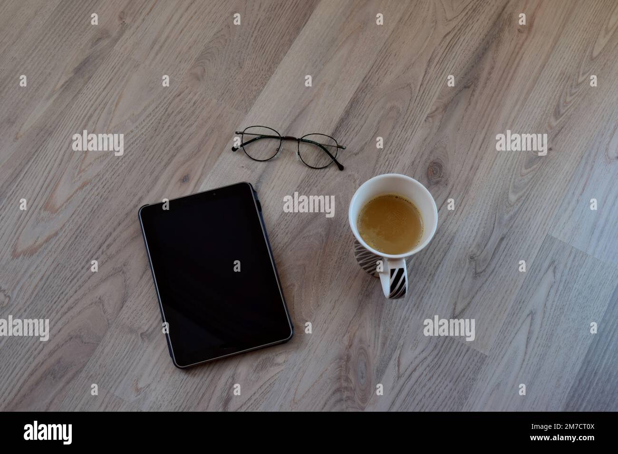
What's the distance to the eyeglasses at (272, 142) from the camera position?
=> It's 0.944 m away.
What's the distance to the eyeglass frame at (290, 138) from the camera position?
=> It's 0.943 m away.
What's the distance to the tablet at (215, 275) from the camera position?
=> It's 0.912 m away.
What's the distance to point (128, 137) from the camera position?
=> It's 0.945 m away.
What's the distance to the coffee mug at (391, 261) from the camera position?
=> It's 0.840 m away.
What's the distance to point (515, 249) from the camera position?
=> It's 0.927 m away.
